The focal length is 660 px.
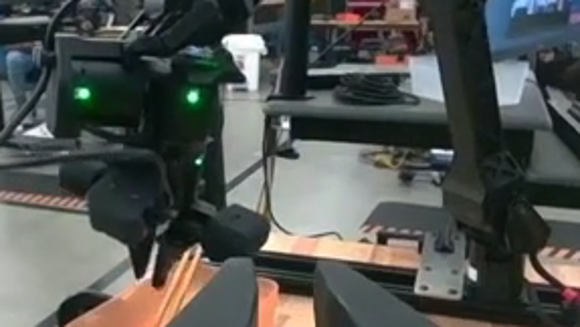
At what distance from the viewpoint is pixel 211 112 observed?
0.510 metres

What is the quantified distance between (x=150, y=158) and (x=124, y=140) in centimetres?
3.1

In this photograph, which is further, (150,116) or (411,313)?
(150,116)

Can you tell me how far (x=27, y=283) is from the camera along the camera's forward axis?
2.635 metres

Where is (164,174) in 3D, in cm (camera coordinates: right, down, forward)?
(-9.6, 0.8, 49.3)

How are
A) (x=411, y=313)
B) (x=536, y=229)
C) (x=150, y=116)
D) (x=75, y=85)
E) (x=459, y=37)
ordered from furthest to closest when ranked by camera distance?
(x=536, y=229) > (x=459, y=37) > (x=150, y=116) > (x=75, y=85) > (x=411, y=313)

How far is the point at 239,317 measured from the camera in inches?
3.18

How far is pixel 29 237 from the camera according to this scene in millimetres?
3082

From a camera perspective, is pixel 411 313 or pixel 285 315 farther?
pixel 285 315

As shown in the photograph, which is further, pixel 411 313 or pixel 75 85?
pixel 75 85

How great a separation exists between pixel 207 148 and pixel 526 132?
29.04 inches

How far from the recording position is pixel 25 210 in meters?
3.445

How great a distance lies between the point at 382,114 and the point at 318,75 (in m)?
0.205

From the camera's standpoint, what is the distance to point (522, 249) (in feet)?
2.275

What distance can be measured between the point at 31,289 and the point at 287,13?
194.2 centimetres

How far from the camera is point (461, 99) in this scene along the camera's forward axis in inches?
25.50

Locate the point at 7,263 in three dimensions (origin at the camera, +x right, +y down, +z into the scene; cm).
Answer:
(-126.4, 44.6, 280.2)

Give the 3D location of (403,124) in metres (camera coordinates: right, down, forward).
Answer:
(0.179, -0.063, 1.081)

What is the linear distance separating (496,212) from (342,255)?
0.227m

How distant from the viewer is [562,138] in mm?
1205

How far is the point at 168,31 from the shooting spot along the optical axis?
0.465 metres

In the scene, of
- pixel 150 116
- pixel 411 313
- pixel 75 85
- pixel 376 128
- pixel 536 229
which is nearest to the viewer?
pixel 411 313

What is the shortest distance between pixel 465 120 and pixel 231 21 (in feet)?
0.904
